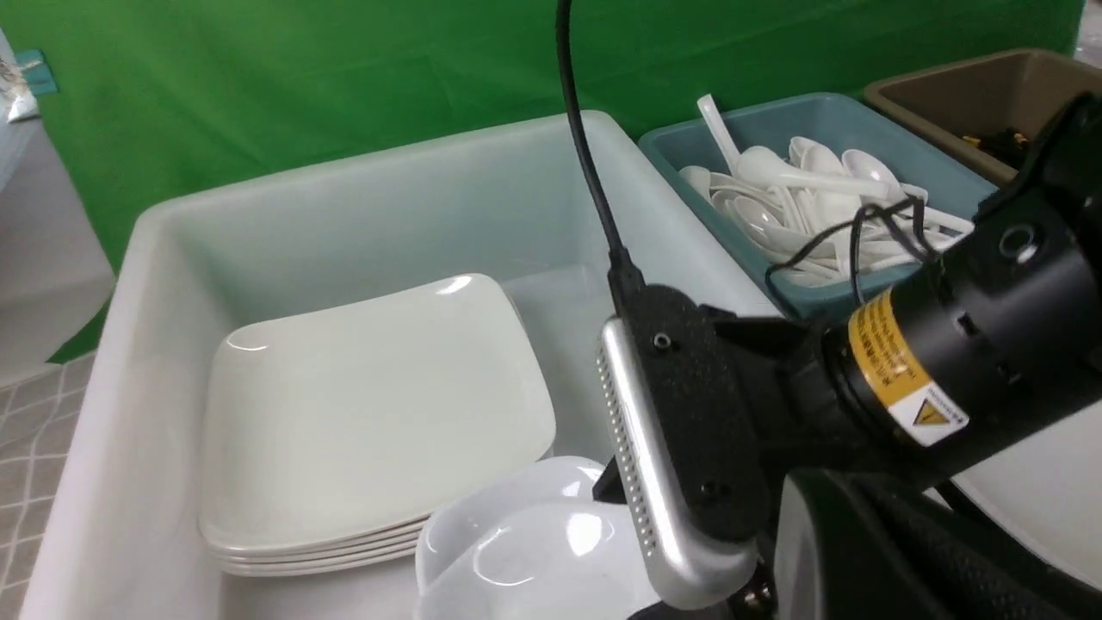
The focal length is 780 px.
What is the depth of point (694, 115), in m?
0.79
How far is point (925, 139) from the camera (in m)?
0.73
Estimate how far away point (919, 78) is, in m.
0.82
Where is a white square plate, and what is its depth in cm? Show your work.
Pixel: (380, 401)
Edge pixels: (203, 454), (541, 375)
Size in pixels = √((541 - 203)² + (454 - 375)²) = 347 px
Physical size ≈ 24.0 cm
Depth = focal length × physical size / size in pixels = 780 × 24.0 / 347 = 53.9 cm
